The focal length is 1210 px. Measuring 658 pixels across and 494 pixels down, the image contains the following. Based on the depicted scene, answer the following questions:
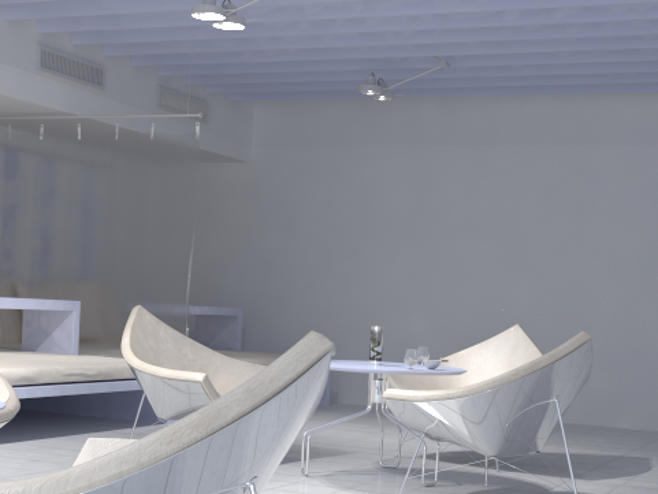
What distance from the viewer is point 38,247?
8264 millimetres

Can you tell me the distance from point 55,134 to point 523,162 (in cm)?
359

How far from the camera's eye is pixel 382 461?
632 cm

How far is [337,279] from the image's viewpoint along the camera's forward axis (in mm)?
10144

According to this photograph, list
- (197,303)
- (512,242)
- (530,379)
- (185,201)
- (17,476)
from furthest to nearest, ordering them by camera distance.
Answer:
1. (197,303)
2. (512,242)
3. (185,201)
4. (17,476)
5. (530,379)

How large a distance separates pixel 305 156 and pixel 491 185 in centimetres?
167

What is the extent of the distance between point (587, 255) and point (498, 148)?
111 cm

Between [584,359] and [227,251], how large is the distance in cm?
595

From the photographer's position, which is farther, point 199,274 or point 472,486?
point 199,274

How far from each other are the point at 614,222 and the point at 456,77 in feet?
5.66

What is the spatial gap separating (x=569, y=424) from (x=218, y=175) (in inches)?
148

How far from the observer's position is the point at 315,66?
28.5ft

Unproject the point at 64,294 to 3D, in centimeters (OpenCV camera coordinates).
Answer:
(-176, 32, 815)

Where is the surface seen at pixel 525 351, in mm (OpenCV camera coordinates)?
(1101, 580, 6726)

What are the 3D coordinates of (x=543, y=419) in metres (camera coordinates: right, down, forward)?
(0.91, 0.73, 5.05)

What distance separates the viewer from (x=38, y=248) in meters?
8.26

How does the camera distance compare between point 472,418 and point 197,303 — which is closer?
point 472,418

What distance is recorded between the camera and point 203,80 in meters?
9.47

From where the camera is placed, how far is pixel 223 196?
419 inches

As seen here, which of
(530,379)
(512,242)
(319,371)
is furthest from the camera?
(512,242)

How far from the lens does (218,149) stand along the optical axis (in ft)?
33.0

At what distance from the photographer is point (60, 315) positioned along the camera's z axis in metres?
8.02

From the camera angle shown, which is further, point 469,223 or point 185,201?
point 469,223
